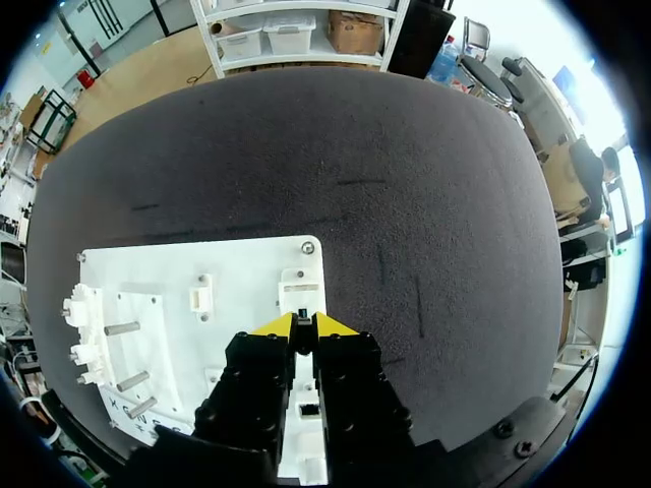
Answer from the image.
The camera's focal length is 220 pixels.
From where this photo was taken, how far away is the thin dark USB connector near x=302, y=319? Tell me briefly. Answer: Its depth is about 0.105 m.
the depth at the white socket block near x=302, y=294? Tell me briefly. Answer: About 0.134 m.
Less than 0.09 m between the lens and the spot at pixel x=431, y=312? Answer yes or no. Answer: No.
